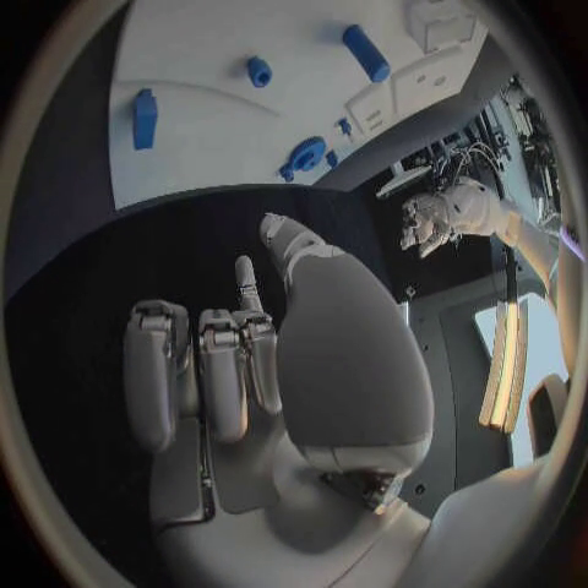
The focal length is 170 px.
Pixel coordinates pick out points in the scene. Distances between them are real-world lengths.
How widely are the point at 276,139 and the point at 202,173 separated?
0.090 m

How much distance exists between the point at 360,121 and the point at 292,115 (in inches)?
4.68

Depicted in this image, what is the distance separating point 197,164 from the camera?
0.133 metres

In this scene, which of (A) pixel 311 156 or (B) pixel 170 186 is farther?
(A) pixel 311 156

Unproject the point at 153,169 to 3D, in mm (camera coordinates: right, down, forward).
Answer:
(-117, -85, 99)

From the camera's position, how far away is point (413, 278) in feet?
7.552

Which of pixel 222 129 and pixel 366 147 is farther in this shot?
pixel 366 147

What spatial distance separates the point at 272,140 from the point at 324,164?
0.172m

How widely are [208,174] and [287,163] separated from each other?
12.3 centimetres

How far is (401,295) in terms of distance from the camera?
2.532 meters

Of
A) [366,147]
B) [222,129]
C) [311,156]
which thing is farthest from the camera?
[366,147]

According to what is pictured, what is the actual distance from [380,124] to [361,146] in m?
0.082

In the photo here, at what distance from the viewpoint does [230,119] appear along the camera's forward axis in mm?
106

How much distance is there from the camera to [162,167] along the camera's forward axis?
0.105m

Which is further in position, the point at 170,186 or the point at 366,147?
the point at 366,147

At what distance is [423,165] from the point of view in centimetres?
102.9

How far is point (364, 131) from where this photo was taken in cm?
21.0

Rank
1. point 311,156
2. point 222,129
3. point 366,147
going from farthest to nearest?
point 366,147 → point 311,156 → point 222,129

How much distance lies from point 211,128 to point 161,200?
8.8 centimetres

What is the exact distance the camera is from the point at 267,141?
0.160 m

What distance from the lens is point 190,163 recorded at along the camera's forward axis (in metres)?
0.125

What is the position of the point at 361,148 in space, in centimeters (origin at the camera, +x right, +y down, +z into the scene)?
(15.7, -25.1, 28.9)

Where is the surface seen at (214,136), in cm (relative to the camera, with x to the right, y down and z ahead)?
(-6.6, -11.2, 11.4)
